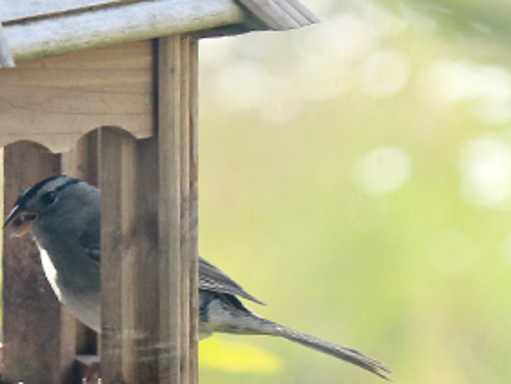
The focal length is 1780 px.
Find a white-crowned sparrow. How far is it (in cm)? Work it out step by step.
Location: (80, 270)
Opposite edges: (11, 212), (386, 375)
Span in pixels = sqrt((386 - 11)^2 + (375 - 212)^2) = 409 px
Physical span: about 17.0 cm
Distance from the camera = focal length * physical span / span in pixels = 1780 * 17.0 / 409 = 74.0 cm
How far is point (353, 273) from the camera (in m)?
0.854
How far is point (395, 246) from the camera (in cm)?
85.0
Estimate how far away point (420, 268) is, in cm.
84.7
